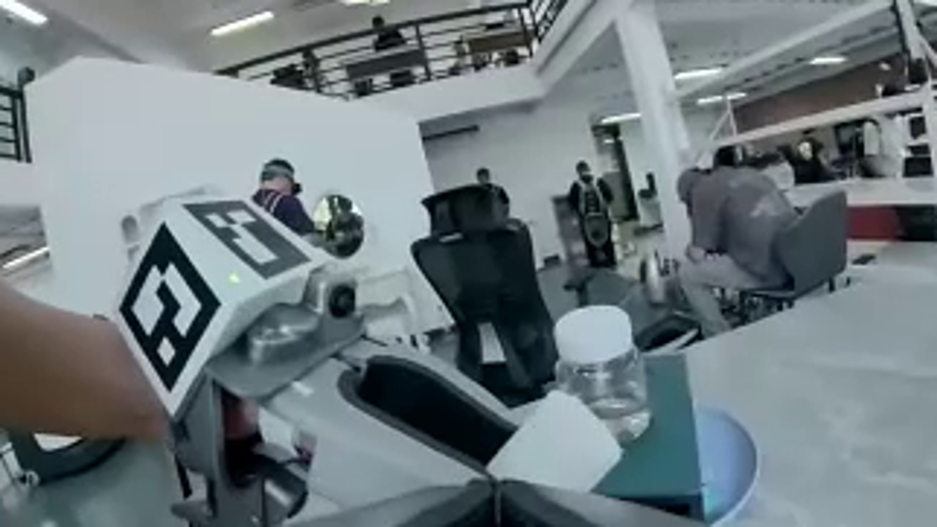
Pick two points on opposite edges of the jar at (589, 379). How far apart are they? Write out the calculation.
Actual span ≈ 7.2 cm
Edges: (559, 387), (641, 367)
Span in the image = √((641 - 559)² + (387 - 367)²) = 84 px
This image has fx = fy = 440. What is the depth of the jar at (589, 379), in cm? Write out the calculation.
Depth = focal length × actual span / span in the image = 440 × 7.2 / 84 = 37.7 cm
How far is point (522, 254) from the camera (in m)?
1.556
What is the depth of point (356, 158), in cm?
371.0
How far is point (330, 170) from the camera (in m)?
3.648
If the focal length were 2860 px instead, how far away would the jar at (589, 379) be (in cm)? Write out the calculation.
Depth = focal length × actual span / span in the image = 2860 × 7.2 / 84 = 245.1 cm
